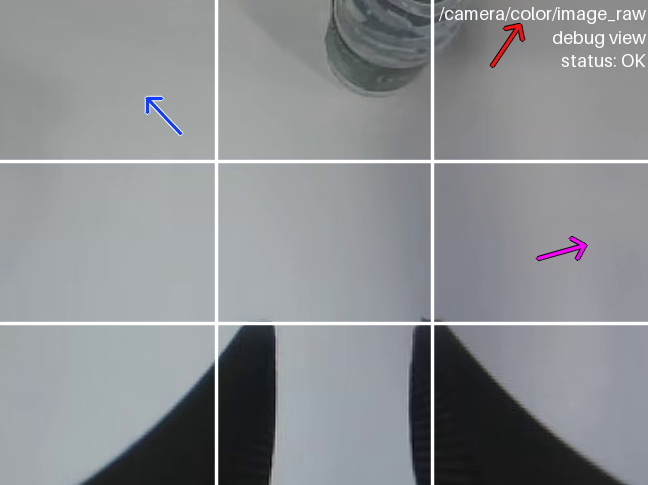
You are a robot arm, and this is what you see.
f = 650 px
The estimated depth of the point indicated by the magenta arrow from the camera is 40.1 centimeters.
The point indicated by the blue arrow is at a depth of 38.5 centimeters.
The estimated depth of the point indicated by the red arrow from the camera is 39.6 centimeters.
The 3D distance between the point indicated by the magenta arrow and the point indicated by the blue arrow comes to 27.8 centimeters.
